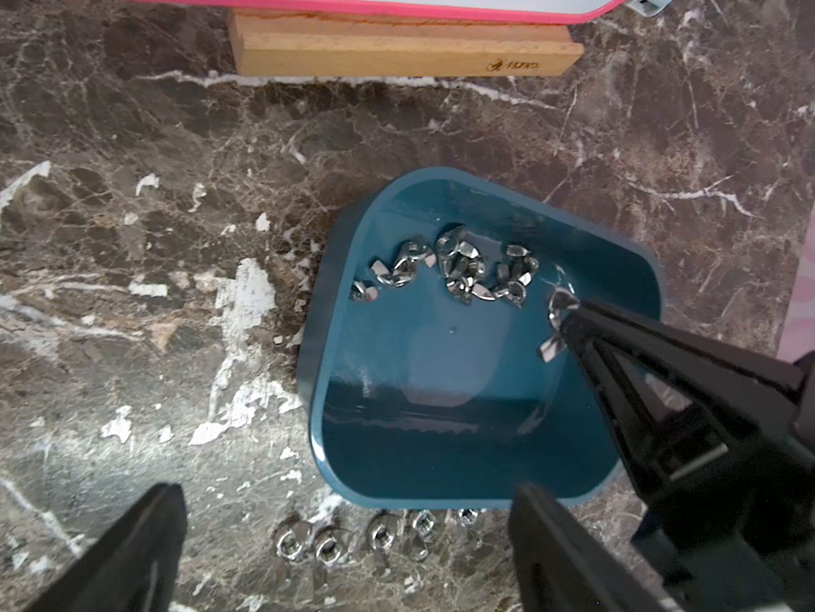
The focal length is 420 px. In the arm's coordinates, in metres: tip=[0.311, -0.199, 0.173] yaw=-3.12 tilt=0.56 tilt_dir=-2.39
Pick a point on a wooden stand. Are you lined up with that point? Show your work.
Wooden stand: at (282, 43)
Spot straight below the gripper: (226, 334)
Offset right in the image ≈ 0.016 m
Offset up in the image ≈ 0.127 m
Image right, in the arm's axes = (cos(yaw), sin(yaw)) = (cos(-3.12), sin(-3.12)) = (-1.000, -0.022)
Image up, in the arm's axes = (-sin(yaw), cos(yaw)) = (0.022, -1.000)
Move = offset right · image right + offset up · image up = 0.016 · (-1.000, -0.022) + 0.127 · (0.022, -1.000) = (-0.013, -0.127) m
Goal = tip + move = (0.311, -0.199) + (-0.013, -0.127) = (0.298, -0.326) m
Distance to move = √((-0.013)² + (-0.127)²) = 0.128 m
Lined up (within 0.02 m)? 0.128 ≥ 0.02, so no
